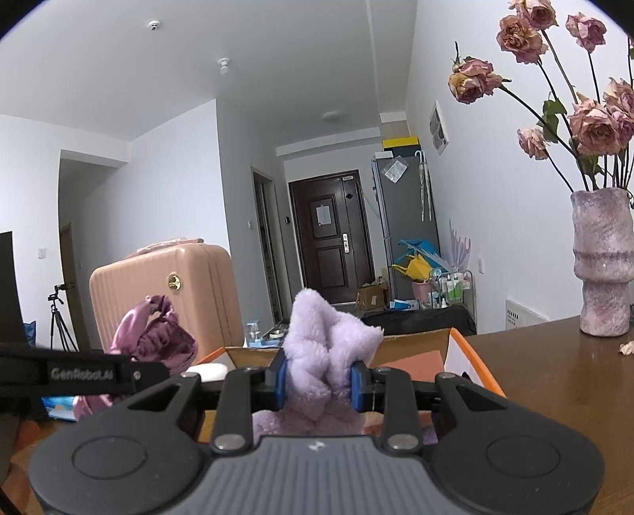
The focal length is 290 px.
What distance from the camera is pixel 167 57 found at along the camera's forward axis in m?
1.580

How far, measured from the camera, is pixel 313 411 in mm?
109

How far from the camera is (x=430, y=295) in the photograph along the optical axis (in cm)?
223.0

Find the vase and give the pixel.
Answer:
[602,262]

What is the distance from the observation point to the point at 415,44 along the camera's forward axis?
1.651m

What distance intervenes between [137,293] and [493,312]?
5.320ft

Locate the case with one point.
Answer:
(159,289)

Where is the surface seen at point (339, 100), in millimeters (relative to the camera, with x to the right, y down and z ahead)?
(252, -2190, 2974)

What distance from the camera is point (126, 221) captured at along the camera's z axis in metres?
2.877

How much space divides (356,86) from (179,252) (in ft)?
10.262

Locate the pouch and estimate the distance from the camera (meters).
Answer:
(155, 337), 0.186 meters

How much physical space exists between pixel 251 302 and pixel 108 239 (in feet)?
6.788

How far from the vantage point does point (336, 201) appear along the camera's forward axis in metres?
4.542

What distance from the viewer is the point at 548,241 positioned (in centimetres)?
77.6

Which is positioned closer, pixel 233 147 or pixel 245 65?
pixel 245 65

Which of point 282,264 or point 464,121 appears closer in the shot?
point 464,121

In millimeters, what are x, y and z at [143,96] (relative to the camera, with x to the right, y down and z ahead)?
(-1651, -1796, 1987)

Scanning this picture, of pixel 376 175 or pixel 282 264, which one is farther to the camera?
pixel 282 264

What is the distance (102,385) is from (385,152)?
10.059 ft

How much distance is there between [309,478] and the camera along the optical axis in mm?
46

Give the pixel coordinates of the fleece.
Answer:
[323,353]

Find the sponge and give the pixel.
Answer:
(408,363)

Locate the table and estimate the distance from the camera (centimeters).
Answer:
(555,384), 25.2 centimeters
